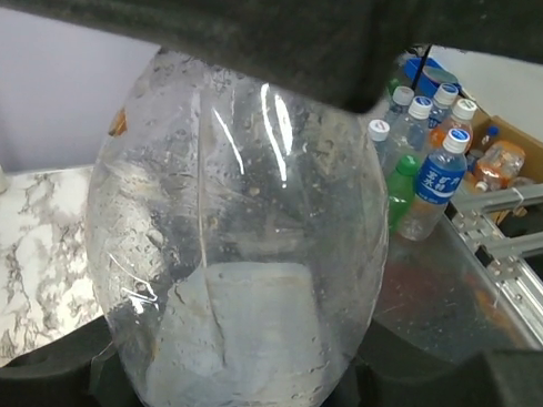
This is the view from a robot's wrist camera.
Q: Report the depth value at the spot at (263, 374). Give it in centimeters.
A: The z-distance from the camera to the spot at (263, 374) is 7.6 centimeters.
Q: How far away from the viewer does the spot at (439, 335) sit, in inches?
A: Along the camera's viewing axis, the spot at (439, 335) is 25.2 inches out.
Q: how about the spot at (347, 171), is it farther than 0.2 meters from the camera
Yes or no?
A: No
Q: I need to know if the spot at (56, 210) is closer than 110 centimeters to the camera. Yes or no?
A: Yes
